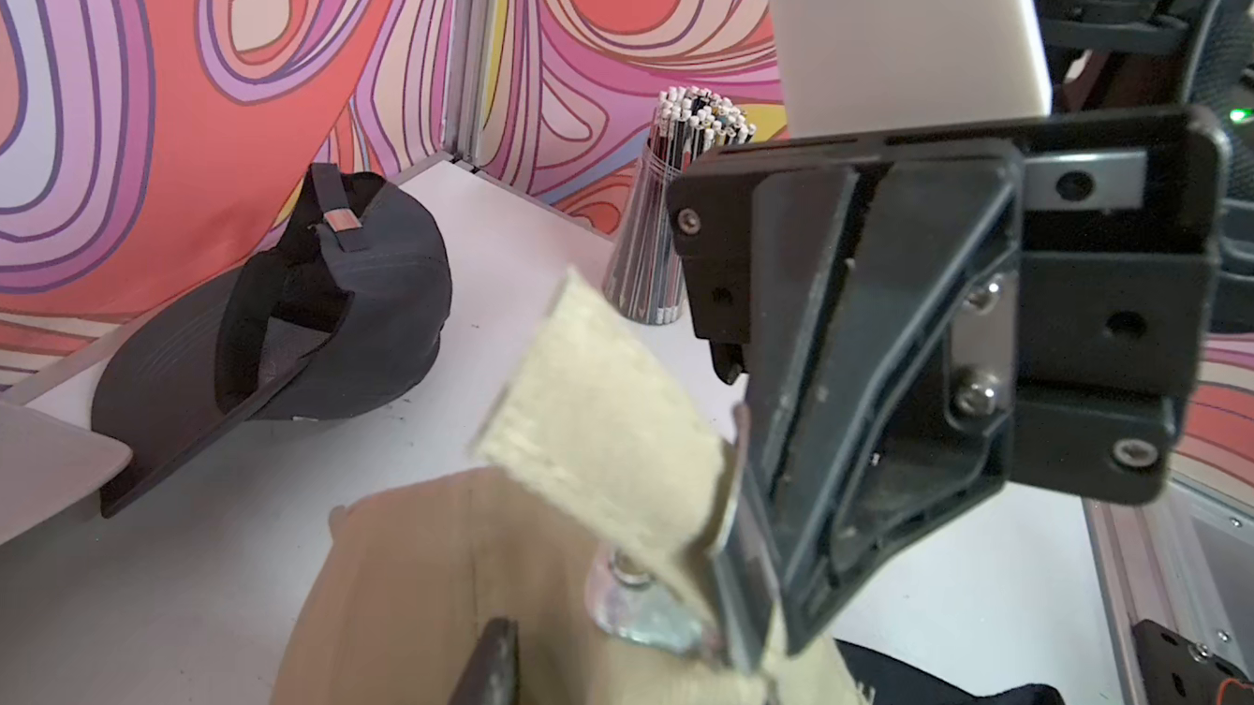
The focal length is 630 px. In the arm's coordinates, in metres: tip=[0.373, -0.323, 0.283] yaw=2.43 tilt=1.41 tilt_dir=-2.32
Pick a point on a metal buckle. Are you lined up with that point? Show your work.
Metal buckle: pixel (639, 615)
Where the gripper would land if lowered straight down: (570, 654)
Error right in the picture ≈ 0.004 m
Error up in the picture ≈ -0.007 m, after correcting for the viewing angle (in raw pixels, the point is above the landing spot)
Picture right, in the arm's axes = (cos(yaw), sin(yaw)) = (cos(2.43), sin(2.43)) = (-0.757, 0.653)
Picture up, in the arm's axes = (-sin(yaw), cos(yaw)) = (-0.653, -0.757)
Move = error right * picture right + error up * picture up = 0.004 * (-0.757, 0.653) + (-0.007) * (-0.653, -0.757) = (0.002, 0.008) m
New position = tip + move = (0.373, -0.323) + (0.002, 0.008) = (0.375, -0.315) m
Length of the move = sqrt(0.002^2 + 0.008^2) = 0.008 m
Lined up (within 0.02 m)? 0.008 < 0.02, so yes
